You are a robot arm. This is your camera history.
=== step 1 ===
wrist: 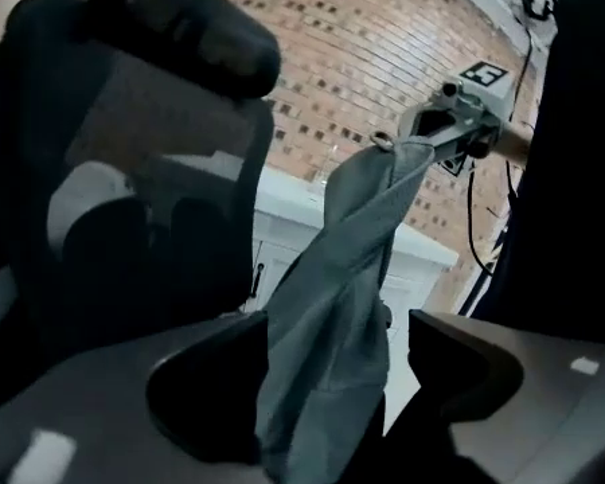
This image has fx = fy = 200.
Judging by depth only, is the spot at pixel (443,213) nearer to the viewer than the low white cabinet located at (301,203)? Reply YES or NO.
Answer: NO
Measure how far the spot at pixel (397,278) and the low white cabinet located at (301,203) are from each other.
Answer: It comes to 511 millimeters.
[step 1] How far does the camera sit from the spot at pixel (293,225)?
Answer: Maybe 587 millimeters.
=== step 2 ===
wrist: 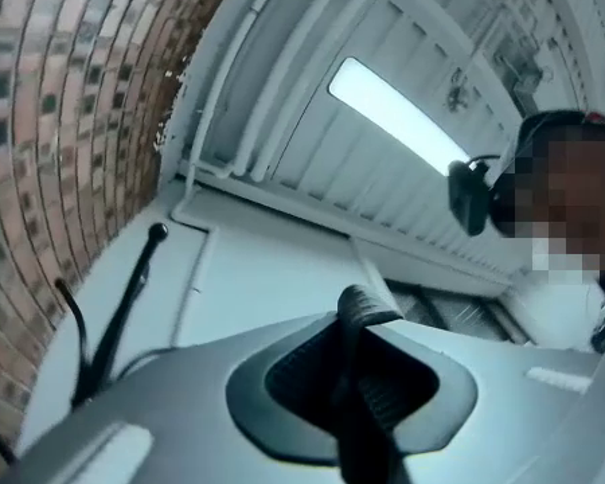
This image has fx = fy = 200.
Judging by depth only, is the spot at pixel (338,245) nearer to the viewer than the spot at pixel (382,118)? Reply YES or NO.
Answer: NO
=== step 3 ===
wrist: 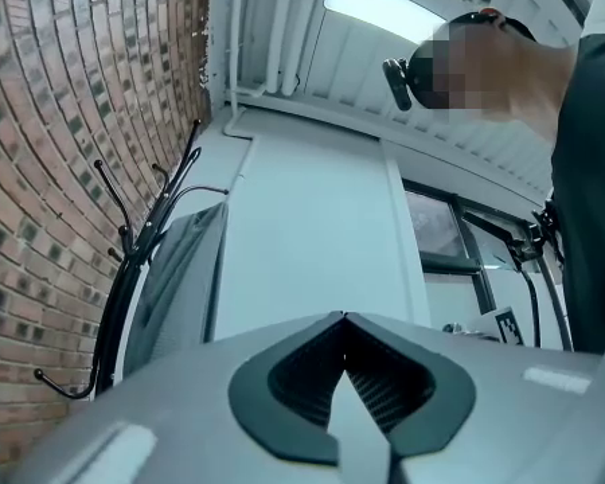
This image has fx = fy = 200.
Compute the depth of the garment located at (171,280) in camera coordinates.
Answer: Close to 351 millimeters.
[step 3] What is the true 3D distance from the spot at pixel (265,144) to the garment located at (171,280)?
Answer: Looks like 1140 millimeters.
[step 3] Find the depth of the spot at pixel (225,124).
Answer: Approximately 1289 millimeters.
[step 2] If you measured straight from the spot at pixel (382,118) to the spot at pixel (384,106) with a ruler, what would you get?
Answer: Close to 53 millimeters.
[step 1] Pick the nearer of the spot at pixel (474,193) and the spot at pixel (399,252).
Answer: The spot at pixel (399,252) is in front.
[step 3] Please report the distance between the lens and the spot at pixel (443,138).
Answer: The depth is 1513 millimeters.
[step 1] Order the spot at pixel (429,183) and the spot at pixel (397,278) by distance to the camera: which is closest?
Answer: The spot at pixel (397,278) is nearer.
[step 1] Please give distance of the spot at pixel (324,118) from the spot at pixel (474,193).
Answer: It comes to 1079 millimeters.
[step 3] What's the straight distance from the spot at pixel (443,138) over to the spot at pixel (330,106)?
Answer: It's about 1189 millimeters.
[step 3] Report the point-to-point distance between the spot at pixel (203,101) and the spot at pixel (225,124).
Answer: Estimated: 238 millimeters.
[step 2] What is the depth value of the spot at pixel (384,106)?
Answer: Close to 786 millimeters.
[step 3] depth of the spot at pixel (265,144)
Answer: The depth is 1249 millimeters.
